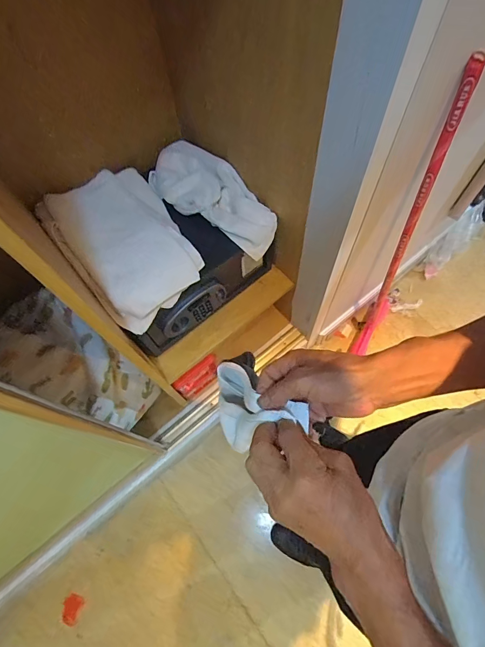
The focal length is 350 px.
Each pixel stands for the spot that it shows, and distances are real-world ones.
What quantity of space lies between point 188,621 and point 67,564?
1.274 feet

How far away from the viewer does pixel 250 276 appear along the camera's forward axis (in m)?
0.986

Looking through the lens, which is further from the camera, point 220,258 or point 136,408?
point 136,408

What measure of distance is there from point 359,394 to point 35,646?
4.096 feet

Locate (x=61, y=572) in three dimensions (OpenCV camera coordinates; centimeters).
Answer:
(-52.8, 72.5, 102.7)

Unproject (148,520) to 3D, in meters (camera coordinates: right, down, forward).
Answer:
(-0.289, 0.603, 1.078)

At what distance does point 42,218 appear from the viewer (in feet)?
2.513

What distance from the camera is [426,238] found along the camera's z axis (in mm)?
1297

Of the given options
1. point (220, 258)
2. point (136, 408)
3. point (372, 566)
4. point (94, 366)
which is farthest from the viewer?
point (136, 408)

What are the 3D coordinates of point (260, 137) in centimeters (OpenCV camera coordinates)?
(3.7, -38.4, 72.9)

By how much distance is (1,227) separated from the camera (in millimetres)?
757

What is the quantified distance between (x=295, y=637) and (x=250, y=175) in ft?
3.942

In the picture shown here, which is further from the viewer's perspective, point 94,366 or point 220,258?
point 220,258

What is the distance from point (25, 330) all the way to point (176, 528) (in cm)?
72.5

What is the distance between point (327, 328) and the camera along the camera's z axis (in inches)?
48.35

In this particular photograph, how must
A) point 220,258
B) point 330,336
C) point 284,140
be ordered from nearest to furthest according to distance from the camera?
point 284,140, point 220,258, point 330,336

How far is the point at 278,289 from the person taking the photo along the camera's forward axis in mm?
1031

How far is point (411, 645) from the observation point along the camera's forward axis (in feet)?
0.772

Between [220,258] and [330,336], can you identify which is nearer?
[220,258]

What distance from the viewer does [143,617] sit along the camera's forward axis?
3.248 feet

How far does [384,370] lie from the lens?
311 millimetres

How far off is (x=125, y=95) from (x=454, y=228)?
1.178m

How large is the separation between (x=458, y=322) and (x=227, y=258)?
986mm
